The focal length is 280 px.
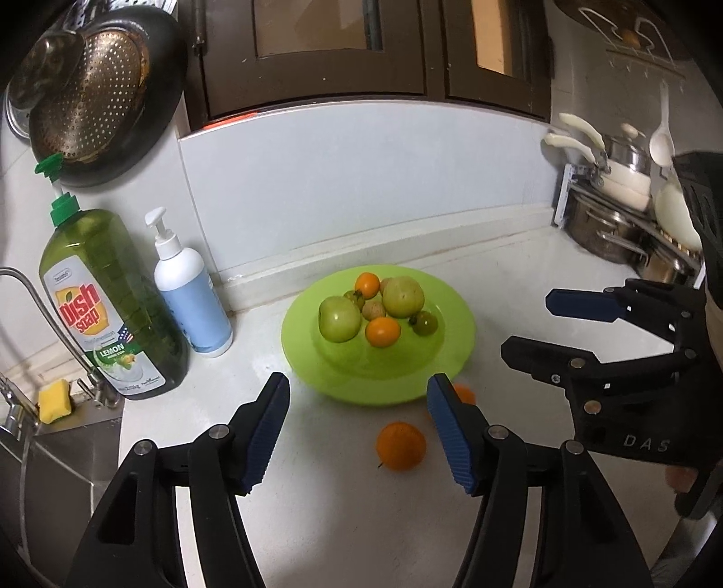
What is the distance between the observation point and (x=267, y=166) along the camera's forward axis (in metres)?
0.290

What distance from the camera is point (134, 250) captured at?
0.726 feet

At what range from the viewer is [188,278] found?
0.241 metres

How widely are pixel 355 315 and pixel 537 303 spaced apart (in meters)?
0.268

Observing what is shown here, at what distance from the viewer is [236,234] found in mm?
325

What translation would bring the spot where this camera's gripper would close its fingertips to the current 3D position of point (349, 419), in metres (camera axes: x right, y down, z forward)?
(-0.008, 0.069, 0.114)

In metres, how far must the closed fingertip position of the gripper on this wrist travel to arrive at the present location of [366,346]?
0.175

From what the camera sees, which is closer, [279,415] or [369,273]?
[279,415]

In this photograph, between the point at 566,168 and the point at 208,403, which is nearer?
the point at 208,403

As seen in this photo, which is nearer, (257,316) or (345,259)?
(257,316)

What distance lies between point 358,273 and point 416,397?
0.206 meters

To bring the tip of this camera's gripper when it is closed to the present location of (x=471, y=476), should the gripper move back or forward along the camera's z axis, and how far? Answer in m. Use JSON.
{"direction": "back", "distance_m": 0.068}

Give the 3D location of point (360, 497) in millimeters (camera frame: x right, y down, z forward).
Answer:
(2, 153, 186)

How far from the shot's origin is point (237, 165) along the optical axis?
275 mm

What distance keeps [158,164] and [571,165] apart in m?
0.757

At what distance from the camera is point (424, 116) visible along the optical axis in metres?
0.316

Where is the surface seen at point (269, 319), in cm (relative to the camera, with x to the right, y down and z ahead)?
(-11.9, 1.6, 35.9)

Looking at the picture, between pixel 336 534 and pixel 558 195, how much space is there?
78.6 cm

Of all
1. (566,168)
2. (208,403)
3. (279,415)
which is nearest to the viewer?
(279,415)

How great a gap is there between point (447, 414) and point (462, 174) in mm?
425

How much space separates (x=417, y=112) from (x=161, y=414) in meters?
0.504

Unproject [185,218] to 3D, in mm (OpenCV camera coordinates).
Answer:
(-213, -110, 282)

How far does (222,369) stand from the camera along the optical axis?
11.67 inches

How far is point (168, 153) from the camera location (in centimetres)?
22.6

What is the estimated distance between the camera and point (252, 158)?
27.7cm

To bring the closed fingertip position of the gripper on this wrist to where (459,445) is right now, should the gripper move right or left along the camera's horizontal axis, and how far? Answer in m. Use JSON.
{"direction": "right", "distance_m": 0.032}

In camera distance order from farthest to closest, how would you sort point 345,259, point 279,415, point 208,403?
point 345,259 > point 208,403 > point 279,415
